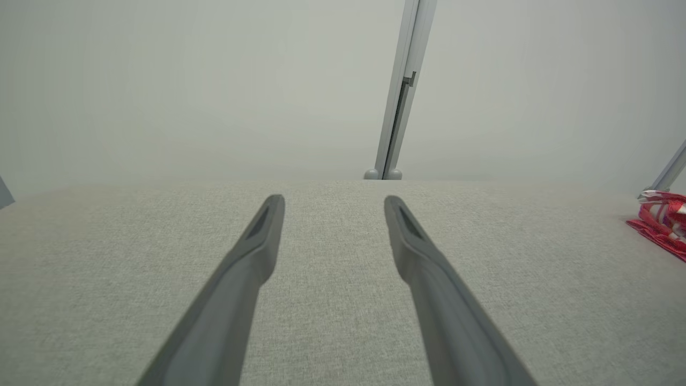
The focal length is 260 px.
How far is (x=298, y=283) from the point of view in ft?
0.770

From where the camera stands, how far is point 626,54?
26.12 inches

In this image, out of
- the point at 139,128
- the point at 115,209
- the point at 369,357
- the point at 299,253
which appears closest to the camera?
the point at 369,357

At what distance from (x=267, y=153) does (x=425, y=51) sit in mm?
457

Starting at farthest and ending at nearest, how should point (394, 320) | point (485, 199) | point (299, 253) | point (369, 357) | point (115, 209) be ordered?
point (485, 199) > point (115, 209) > point (299, 253) > point (394, 320) > point (369, 357)

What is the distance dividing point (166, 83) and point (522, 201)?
73.4cm

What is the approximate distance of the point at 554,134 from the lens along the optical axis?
0.765m

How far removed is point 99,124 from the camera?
0.599 metres

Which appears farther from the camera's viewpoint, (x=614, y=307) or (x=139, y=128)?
(x=139, y=128)

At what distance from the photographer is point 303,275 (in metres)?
0.244

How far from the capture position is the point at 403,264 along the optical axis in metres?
0.081

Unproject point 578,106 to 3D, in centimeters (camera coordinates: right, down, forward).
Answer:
(67.0, -21.6, 72.9)

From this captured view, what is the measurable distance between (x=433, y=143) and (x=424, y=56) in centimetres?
23.3

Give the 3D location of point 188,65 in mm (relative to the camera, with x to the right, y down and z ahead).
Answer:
(-336, -255, 563)

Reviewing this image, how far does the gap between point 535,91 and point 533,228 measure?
0.540 meters

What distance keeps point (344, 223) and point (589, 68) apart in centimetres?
82.4

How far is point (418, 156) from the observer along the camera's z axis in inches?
29.63

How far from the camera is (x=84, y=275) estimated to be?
8.88 inches

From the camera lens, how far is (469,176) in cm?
80.1

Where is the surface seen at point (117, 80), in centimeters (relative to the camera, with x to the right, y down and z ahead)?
(-49.7, -22.5, 55.9)

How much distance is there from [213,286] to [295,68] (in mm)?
606

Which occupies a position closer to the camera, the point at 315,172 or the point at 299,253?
the point at 299,253

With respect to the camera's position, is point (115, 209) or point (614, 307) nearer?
point (614, 307)
